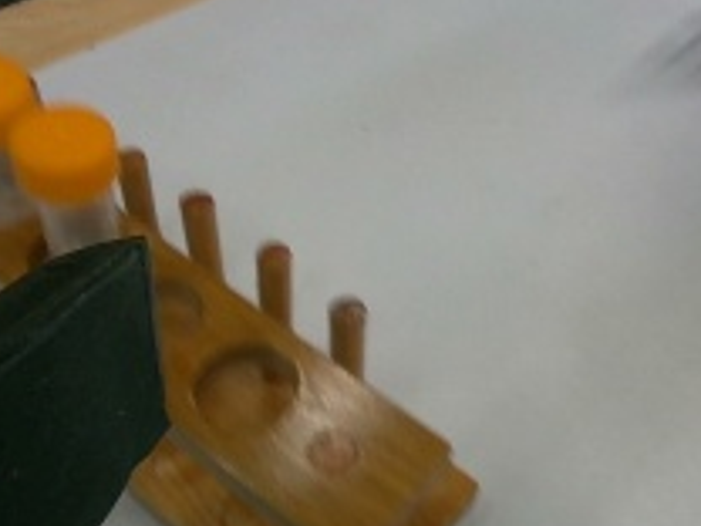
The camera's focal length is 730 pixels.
I need to know: is the spot at pixel (143, 166) nearer the camera than the spot at pixel (682, 257) is? (Y/N) Y
I'd like the distance from the camera to the spot at pixel (8, 96). 17 cm
Find how much deeper the spot at pixel (547, 446) is than the spot at pixel (8, 220) in this image. 5 cm
Tell me the distance between the camera and the spot at pixel (274, 173). 34 cm
Depth estimate for the spot at pixel (598, 517), please. 23 cm
Could you work out the distance between the spot at pixel (143, 166) and the spot at pixel (682, 257)? 23 cm
How much distance lies between the spot at pixel (274, 173) and the spot at pixel (8, 220), point to point? 15 cm
